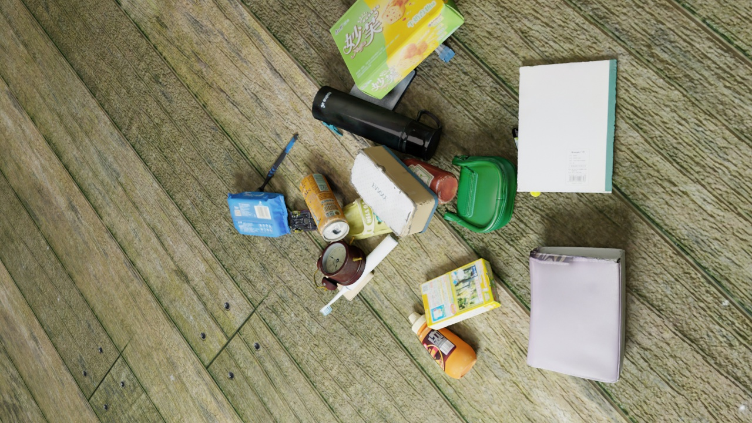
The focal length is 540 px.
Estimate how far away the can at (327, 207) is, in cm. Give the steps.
Edges: (309, 174), (338, 240)
True size across the line of sight ≈ 14.4 cm
Size in pixels = √((338 − 309)² + (240 − 174)²) = 72 px
Depth = focal length × true size ÷ size in pixels = 540 × 14.4 ÷ 72 = 108.0 cm
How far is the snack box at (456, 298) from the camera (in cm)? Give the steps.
Edges: (423, 306), (494, 280)
True size across the line of sight ≈ 13.7 cm
Size in pixels = √((494 − 423)² + (306 − 280)²) = 76 px
Depth = focal length × true size ÷ size in pixels = 540 × 13.7 ÷ 76 = 97.3 cm
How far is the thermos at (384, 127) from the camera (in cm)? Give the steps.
Edges: (314, 98), (440, 140)
True size across the line of sight ≈ 24.8 cm
Size in pixels = √((440 − 314)² + (140 − 98)²) = 133 px
Depth = focal length × true size ÷ size in pixels = 540 × 24.8 ÷ 133 = 100.7 cm
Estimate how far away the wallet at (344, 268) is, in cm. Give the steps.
Edges: (316, 263), (366, 263)
True size across the line of sight ≈ 10.3 cm
Size in pixels = 366 − 316 = 50 px
Depth = focal length × true size ÷ size in pixels = 540 × 10.3 ÷ 50 = 111.2 cm
